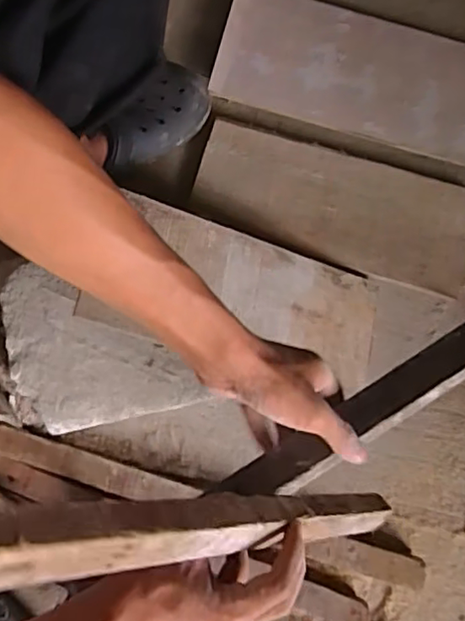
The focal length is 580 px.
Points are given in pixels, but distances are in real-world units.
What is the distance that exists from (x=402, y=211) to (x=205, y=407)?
350 mm

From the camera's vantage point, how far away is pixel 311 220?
0.743 meters

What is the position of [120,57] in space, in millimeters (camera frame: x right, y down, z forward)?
(-99, -224, 473)

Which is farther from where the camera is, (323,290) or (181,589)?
(323,290)

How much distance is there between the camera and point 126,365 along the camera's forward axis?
0.647 meters

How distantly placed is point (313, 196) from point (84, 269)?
1.470 ft

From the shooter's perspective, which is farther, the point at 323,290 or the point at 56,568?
the point at 323,290

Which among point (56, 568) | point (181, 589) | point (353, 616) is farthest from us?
point (353, 616)

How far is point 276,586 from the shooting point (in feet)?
1.431

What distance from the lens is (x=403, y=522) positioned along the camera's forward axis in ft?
2.447

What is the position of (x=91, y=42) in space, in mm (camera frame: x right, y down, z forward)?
(-103, -196, 386)

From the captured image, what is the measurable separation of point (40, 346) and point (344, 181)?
1.393 ft

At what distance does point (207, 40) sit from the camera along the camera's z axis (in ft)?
2.402

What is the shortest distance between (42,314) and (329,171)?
0.398 m

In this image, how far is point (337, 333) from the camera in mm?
721

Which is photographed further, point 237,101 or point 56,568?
point 237,101

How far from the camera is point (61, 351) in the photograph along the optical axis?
0.638m

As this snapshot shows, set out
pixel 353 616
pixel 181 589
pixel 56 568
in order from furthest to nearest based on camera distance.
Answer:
pixel 353 616
pixel 181 589
pixel 56 568

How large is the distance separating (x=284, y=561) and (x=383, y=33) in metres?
0.659

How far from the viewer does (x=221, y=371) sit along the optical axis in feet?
1.384

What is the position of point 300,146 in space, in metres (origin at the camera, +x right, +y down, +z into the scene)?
(0.086, -0.220, 0.742)

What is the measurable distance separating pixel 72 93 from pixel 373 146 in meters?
0.453

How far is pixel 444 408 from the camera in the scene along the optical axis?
0.755 meters
